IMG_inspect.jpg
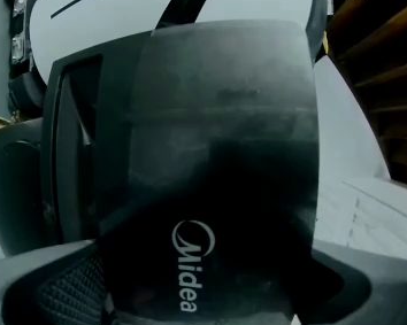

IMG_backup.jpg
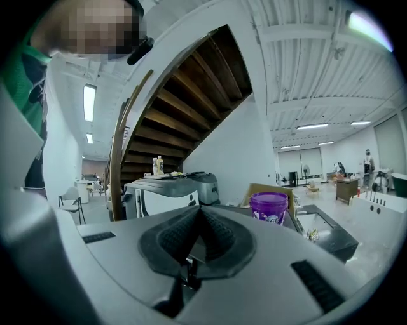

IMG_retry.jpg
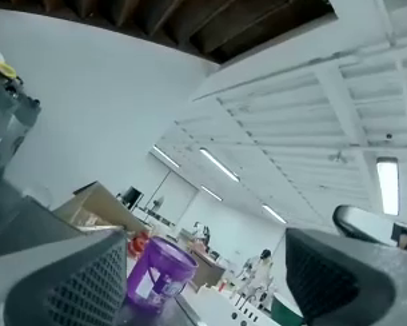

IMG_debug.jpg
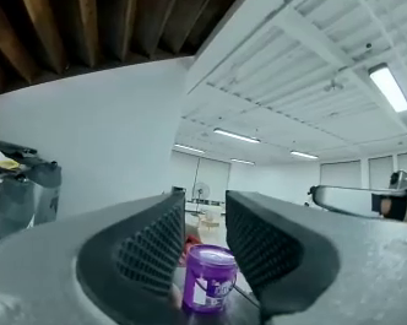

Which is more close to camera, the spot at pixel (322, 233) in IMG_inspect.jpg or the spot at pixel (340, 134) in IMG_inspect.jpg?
spot at pixel (340, 134) in IMG_inspect.jpg
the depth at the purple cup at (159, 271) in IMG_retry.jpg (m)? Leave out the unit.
0.51
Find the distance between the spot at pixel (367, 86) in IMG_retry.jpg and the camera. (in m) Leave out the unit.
1.32
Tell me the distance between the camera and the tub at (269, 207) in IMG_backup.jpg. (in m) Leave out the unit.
0.31
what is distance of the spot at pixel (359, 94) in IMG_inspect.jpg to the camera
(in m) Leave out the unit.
1.26
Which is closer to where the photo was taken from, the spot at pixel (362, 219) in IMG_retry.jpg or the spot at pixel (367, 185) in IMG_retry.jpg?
spot at pixel (362, 219) in IMG_retry.jpg
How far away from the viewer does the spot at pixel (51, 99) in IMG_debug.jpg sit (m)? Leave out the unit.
1.28
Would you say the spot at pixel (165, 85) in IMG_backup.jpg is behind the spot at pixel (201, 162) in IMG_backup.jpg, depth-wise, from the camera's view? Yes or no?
no
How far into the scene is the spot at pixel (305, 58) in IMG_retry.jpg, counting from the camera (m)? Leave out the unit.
1.22
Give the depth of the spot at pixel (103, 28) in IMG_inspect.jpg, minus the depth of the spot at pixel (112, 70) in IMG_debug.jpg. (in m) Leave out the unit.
-1.20
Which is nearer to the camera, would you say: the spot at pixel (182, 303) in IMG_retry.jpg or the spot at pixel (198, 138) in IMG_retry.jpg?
spot at pixel (182, 303) in IMG_retry.jpg
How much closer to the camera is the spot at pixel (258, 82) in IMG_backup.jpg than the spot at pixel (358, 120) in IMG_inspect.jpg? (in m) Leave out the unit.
0.24
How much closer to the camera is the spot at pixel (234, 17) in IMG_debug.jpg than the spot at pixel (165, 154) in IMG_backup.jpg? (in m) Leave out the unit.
0.71
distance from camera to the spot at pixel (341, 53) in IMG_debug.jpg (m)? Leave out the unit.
1.35
